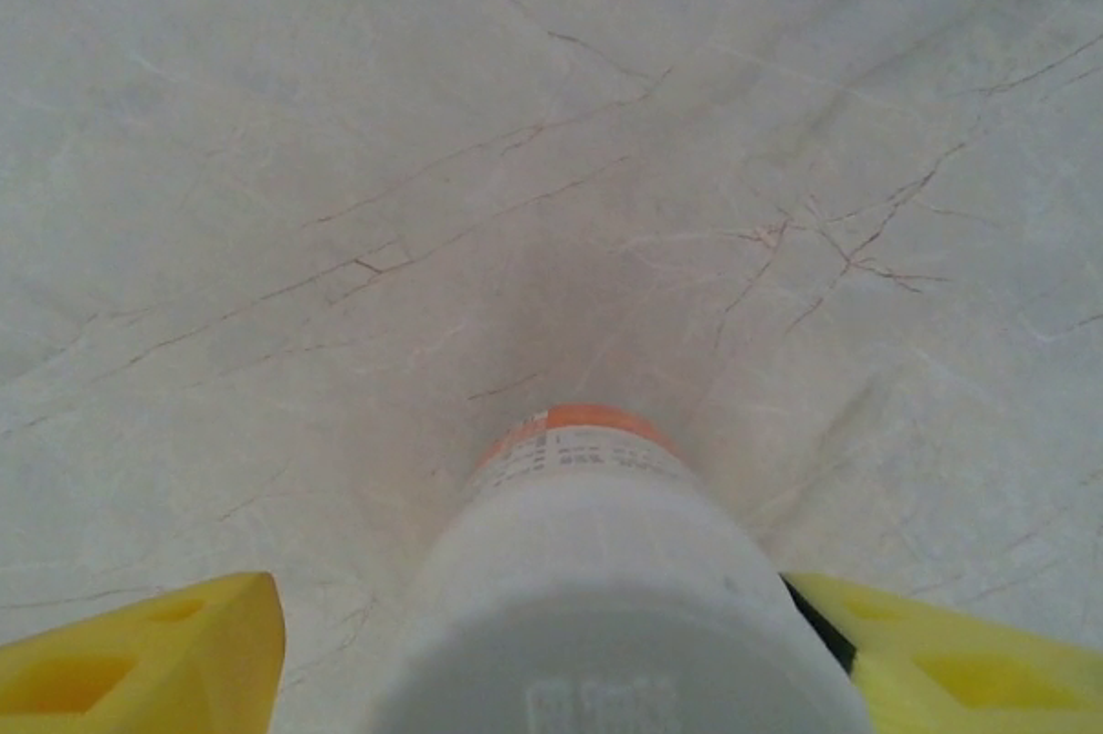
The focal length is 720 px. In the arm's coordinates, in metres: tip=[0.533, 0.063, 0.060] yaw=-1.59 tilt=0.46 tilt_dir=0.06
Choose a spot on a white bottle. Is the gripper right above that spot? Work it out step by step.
White bottle: pixel (594, 590)
Where the gripper would land: (521, 609)
Offset right in the picture ≈ 0.007 m
Offset up in the picture ≈ 0.014 m
Picture right, in the arm's axes = (cos(yaw), sin(yaw)) = (cos(-1.59), sin(-1.59)) = (-0.019, -1.000)
Picture up, in the arm's axes = (-sin(yaw), cos(yaw)) = (1.000, -0.019)
Move = offset right · picture right + offset up · picture up = 0.007 · (-0.019, -1.000) + 0.014 · (1.000, -0.019) = (0.014, -0.007) m
Goal = tip + move = (0.533, 0.063) + (0.014, -0.007) = (0.547, 0.056) m
Length of the move = √(0.014² + (-0.007)²) = 0.016 m
Lined up (within 0.02 m)? 0.016 < 0.02, so yes
